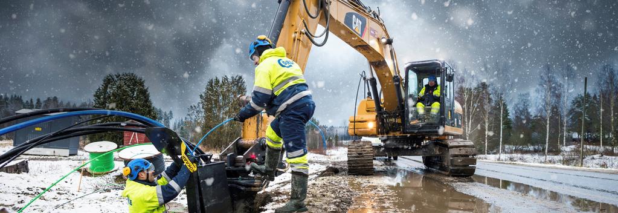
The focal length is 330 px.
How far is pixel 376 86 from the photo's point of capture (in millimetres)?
8461

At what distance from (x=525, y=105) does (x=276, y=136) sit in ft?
147

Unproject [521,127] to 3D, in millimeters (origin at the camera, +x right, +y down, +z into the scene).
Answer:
(26887, 2712, 41719)

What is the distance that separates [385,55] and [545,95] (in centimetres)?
2585

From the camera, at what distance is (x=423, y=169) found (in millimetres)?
9773

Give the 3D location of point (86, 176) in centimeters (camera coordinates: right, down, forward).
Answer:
(-581, 183, 859)

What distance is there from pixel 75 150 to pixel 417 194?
784 inches

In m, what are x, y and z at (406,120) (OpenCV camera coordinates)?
(2.35, 0.33, 7.96)

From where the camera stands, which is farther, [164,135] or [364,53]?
[364,53]

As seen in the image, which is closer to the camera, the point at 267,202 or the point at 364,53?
the point at 267,202

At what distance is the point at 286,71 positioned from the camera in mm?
3139

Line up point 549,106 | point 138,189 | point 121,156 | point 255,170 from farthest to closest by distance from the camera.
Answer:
point 549,106
point 121,156
point 255,170
point 138,189

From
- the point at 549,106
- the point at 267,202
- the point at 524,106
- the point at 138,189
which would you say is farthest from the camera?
the point at 524,106

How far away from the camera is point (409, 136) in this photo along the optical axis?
829cm

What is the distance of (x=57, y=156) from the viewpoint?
675 inches

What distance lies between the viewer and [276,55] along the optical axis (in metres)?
3.29

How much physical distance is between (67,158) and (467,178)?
682 inches

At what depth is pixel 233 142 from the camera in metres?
4.32

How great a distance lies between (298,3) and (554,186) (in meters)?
5.97

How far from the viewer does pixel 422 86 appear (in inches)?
324

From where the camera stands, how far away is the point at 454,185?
5.96 metres

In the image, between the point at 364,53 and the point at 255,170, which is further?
the point at 364,53

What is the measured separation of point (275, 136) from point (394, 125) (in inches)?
224
